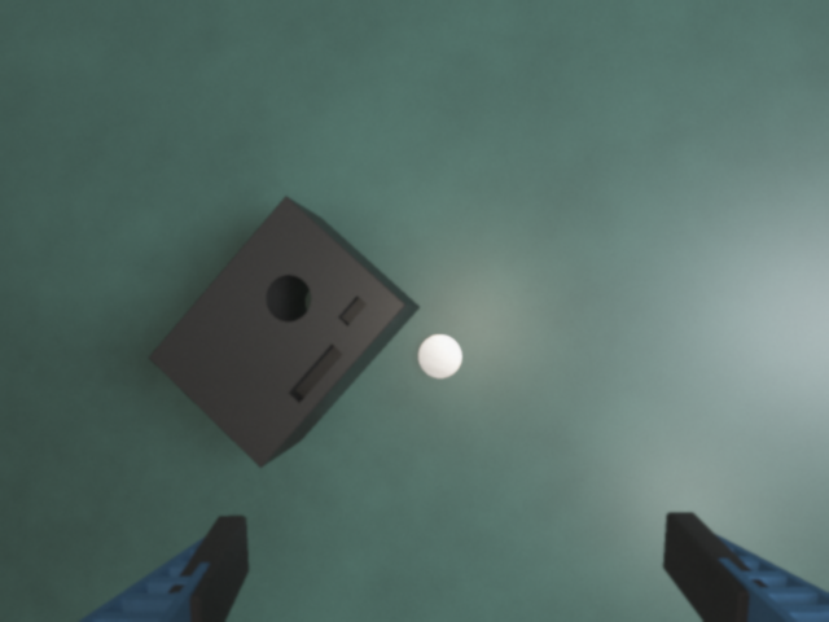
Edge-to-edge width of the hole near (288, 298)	0.7 in
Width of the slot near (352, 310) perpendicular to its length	0.2 in
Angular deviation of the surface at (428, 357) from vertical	90°
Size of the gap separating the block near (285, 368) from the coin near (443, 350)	0.5 in
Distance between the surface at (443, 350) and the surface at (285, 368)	2.9 in
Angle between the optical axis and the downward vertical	7°
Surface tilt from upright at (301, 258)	90°
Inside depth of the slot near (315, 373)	0.3 in
